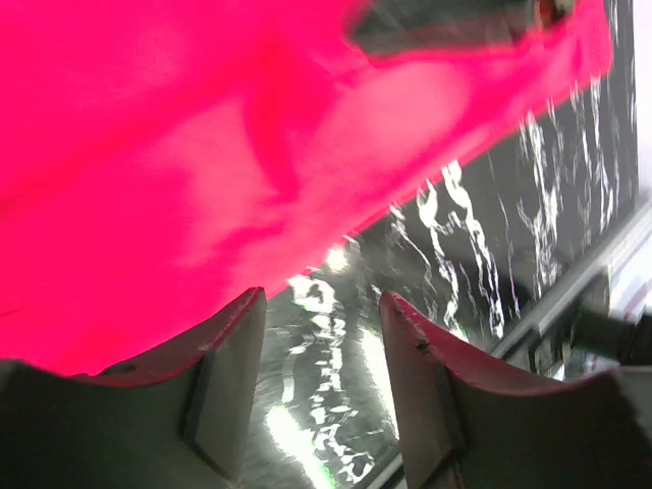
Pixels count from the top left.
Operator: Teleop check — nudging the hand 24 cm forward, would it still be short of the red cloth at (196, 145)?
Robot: No
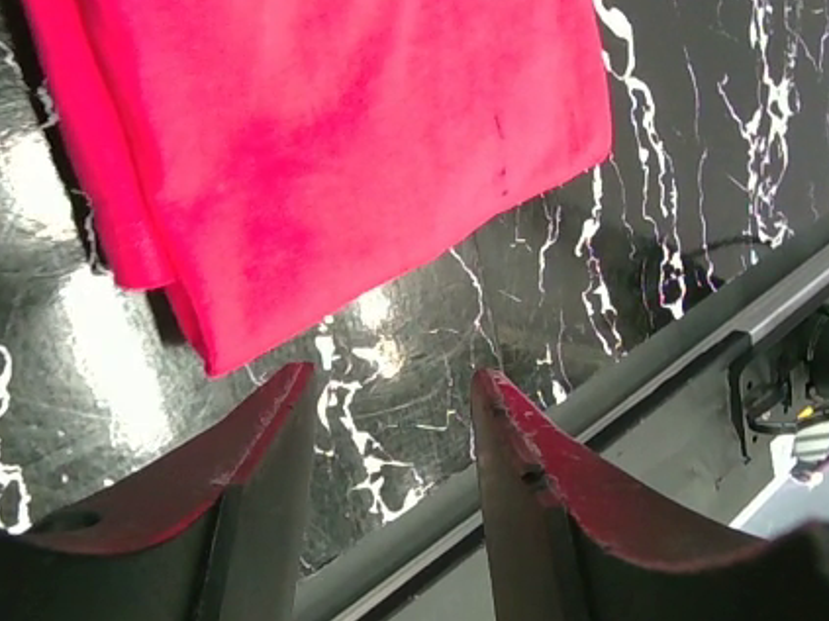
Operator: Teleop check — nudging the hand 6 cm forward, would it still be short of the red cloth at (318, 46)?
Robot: Yes
